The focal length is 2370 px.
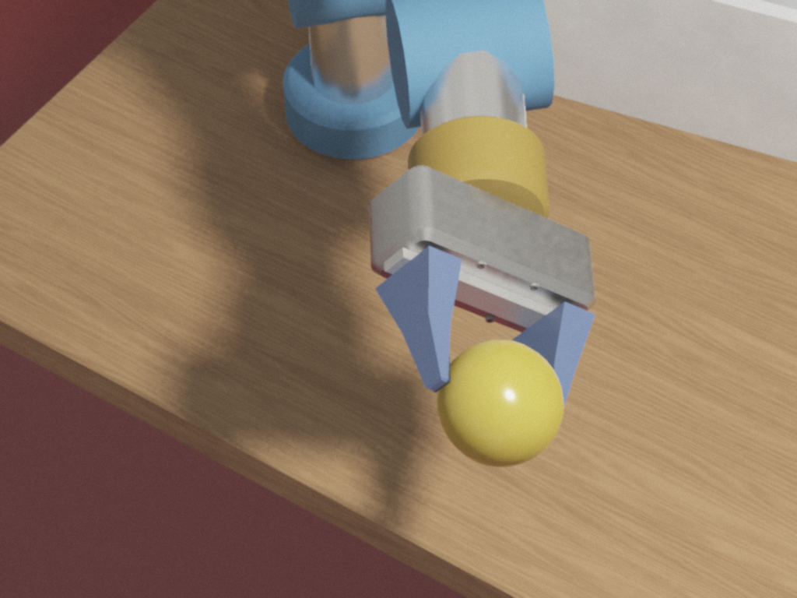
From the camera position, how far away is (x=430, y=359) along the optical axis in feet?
3.726

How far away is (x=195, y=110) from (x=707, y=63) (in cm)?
34.7

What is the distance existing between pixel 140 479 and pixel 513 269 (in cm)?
140.3

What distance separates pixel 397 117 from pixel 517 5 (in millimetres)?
320

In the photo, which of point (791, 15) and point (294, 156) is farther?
point (294, 156)

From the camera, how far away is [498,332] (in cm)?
147.9

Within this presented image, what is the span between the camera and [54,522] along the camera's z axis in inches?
98.05

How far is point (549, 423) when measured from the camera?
44.47 inches

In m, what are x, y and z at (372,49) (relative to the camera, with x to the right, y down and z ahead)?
(-0.017, -0.161, 1.532)

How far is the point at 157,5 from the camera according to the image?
168.4 centimetres

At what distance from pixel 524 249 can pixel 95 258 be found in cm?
42.7

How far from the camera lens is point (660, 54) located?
1.548 meters

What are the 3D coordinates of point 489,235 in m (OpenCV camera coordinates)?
(0.045, -0.031, 1.175)

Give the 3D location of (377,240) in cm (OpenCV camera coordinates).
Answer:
(-1.1, -2.9, 117.5)

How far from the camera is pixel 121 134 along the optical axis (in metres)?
1.600

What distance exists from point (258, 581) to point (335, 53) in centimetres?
101.5

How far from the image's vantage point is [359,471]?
1.411 metres

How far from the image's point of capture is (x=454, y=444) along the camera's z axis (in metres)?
1.140

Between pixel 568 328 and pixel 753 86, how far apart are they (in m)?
0.406
